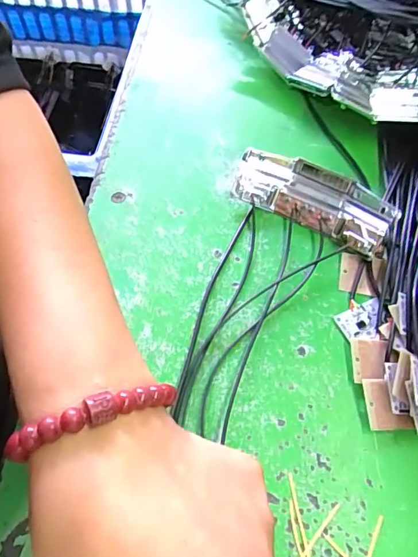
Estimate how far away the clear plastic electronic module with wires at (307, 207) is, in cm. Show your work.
Edge pixels: (239, 163), (388, 231)
Real size ≈ 10.4 cm
Size in the image = sqrt((388 - 239)^2 + (231 - 163)^2) = 164 px
Focal length ≈ 450 px
Distance from the camera = focal length * real size / size in the image = 450 * 10.4 / 164 = 28.5 cm
